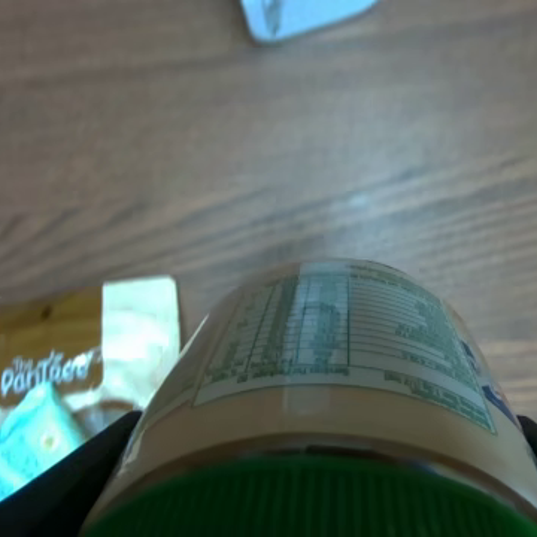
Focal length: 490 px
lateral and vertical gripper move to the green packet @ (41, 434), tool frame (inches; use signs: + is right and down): -6, 5
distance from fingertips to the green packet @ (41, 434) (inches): 9
